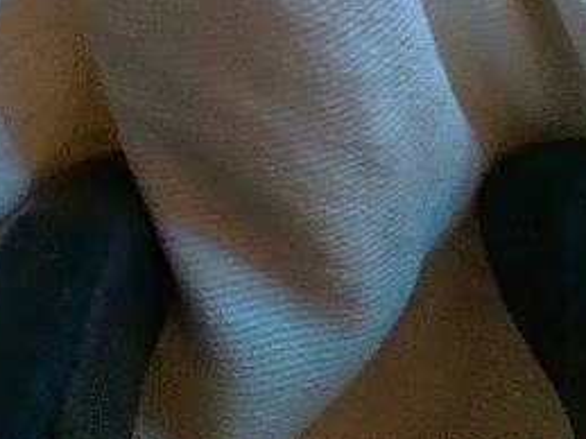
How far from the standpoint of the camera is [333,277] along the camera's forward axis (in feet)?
0.270

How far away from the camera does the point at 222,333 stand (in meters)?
0.083

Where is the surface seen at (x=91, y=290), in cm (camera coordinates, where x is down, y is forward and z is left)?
(0.6, 7.3, 1.6)

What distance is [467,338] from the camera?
0.099m

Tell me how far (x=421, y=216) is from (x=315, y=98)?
19 millimetres

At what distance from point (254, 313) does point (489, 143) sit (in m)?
0.030

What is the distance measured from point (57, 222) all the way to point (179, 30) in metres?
0.020

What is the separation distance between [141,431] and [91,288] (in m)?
0.025

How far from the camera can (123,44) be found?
0.248ft

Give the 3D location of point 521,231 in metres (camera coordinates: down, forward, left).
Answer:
(0.001, 0.090, -0.022)

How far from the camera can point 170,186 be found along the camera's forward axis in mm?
82

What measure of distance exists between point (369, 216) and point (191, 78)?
0.065 feet

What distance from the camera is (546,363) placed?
0.286 feet

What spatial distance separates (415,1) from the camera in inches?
2.97

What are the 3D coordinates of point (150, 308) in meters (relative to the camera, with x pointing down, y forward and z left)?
(0.008, 0.084, 0.013)

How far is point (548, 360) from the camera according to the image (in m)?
0.086

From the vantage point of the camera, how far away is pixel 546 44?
0.280 ft
